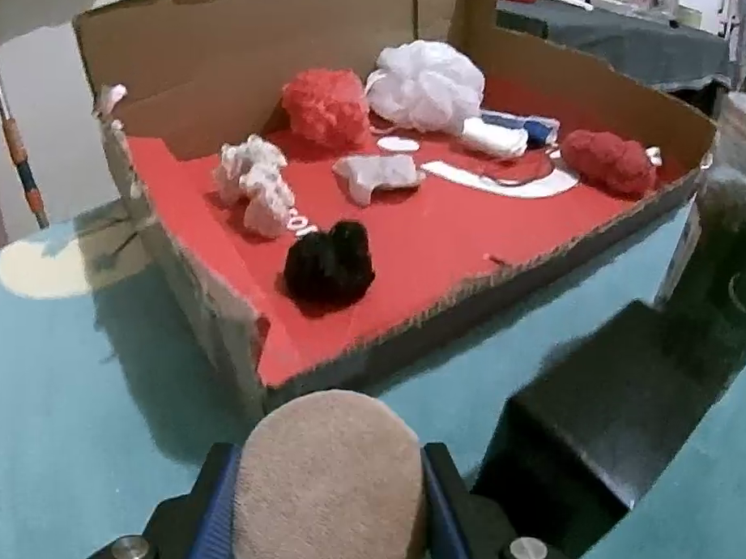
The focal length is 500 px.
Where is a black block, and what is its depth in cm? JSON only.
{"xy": [594, 416], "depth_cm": 10.3}
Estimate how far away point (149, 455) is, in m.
0.18
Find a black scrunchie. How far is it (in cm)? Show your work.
Location: (330, 262)
Edges: (281, 276), (372, 259)
Span in the image = sqrt((372 - 281)**2 + (276 - 259)**2) = 93 px
Actual span ~ 4.0 cm
Depth = focal length * actual span / span in the image = 500 * 4.0 / 93 = 21.5 cm
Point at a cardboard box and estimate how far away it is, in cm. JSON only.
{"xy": [245, 352], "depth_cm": 14.6}
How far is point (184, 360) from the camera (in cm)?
21.1
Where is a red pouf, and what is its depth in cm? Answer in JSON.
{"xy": [326, 104], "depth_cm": 31.0}
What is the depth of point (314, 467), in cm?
10.7
